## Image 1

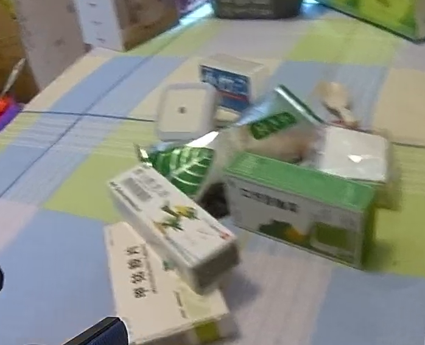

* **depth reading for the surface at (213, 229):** 0.301 m.
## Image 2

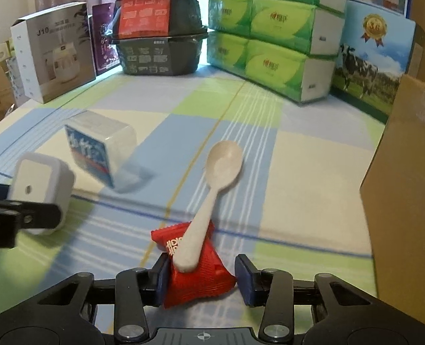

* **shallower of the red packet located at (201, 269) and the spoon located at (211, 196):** The red packet.
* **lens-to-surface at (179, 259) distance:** 0.121 m.
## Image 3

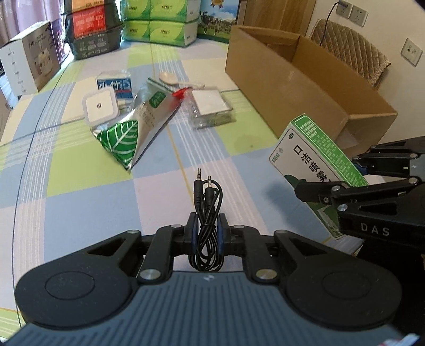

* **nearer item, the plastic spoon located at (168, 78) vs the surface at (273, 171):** The surface at (273, 171).
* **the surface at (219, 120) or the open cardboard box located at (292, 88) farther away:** The surface at (219, 120).
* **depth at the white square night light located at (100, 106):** 0.294 m.
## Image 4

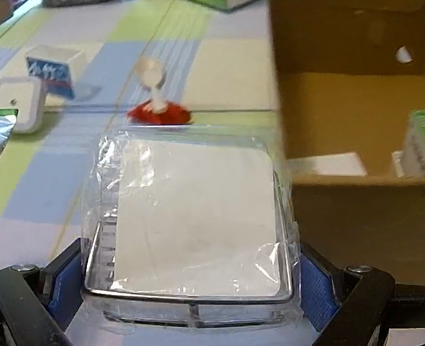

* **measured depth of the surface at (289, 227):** 0.132 m.
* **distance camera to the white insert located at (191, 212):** 0.131 m.
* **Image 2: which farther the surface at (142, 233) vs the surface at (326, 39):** The surface at (326, 39).
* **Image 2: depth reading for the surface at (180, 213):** 0.199 m.
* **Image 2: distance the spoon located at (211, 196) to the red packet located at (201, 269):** 0.080 m.
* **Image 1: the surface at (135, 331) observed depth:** 0.276 m.
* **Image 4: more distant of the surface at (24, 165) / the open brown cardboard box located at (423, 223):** The surface at (24, 165).
